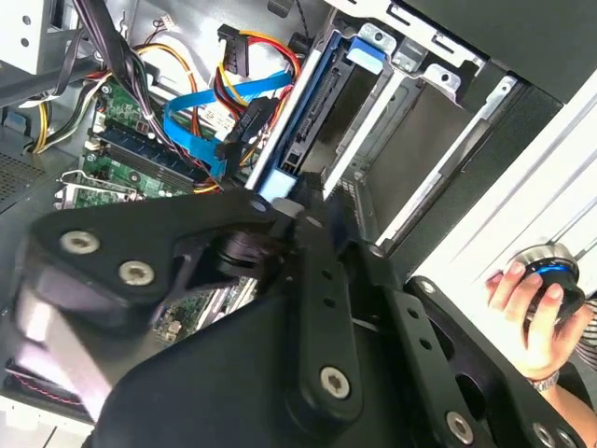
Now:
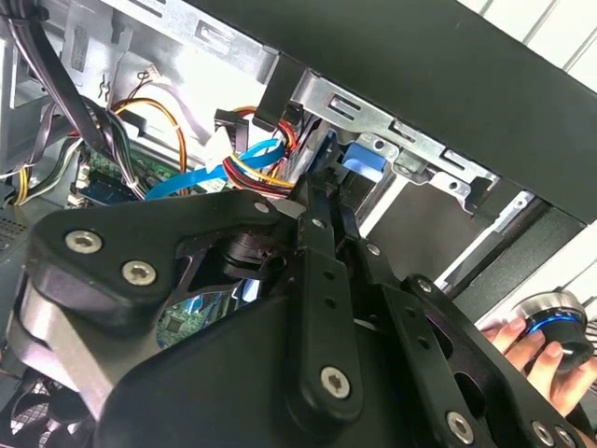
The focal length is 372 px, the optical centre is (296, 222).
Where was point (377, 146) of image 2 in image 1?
[377, 38]
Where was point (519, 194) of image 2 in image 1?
[503, 79]
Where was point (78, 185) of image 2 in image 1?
[95, 129]
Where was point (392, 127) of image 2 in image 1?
[389, 10]
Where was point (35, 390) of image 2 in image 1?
hidden
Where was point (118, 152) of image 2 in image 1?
[138, 85]
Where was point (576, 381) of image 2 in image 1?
[571, 327]
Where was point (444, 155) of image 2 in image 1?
[435, 39]
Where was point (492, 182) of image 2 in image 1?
[478, 67]
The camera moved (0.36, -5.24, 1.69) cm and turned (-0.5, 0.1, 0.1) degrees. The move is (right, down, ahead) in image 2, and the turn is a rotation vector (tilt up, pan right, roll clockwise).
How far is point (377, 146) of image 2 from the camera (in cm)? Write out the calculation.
Match in image 1: (377, 38)
Lens distortion: small
With the camera's turn undone = (377, 38) rotated by (0.5, -0.1, -0.1) degrees = (376, 34)
Parallax in y = 34 - 146 = -112 px
Pixels from centre = 34 - 222 = -188 px
Depth = (focal length * move down - pixels from centre * move ahead) / parallax = (372 * (-5.24) - (-188) * 1.69) / (-112) = (-1949.28 - (-317.72)) / (-112) = -1631.56 / (-112) = 14.6 cm
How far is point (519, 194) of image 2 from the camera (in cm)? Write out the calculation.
Match in image 1: (503, 79)
Lens distortion: small
With the camera's turn undone = (503, 79) rotated by (0.5, -0.1, -0.1) degrees = (503, 75)
Parallax in y = 75 - 194 = -119 px
Pixels from centre = 75 - 222 = -147 px
Depth = (focal length * move down - pixels from centre * move ahead) / parallax = (372 * (-5.24) - (-147) * 1.69) / (-119) = (-1949.28 - (-248.43)) / (-119) = -1700.85 / (-119) = 14.3 cm
